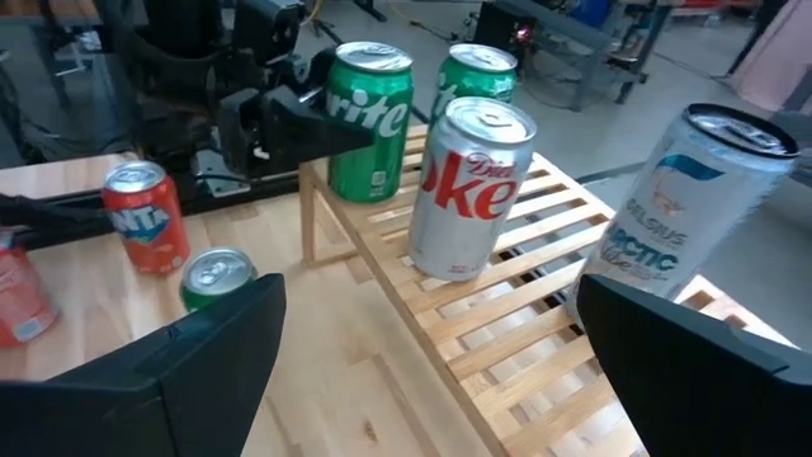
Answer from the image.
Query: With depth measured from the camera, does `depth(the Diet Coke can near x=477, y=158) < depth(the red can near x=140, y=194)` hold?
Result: yes
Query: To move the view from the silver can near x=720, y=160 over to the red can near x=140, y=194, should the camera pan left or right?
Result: left
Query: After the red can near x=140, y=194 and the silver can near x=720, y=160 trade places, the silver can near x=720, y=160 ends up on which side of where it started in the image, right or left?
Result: left
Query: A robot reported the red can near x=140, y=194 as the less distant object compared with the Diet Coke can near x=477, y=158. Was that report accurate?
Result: no
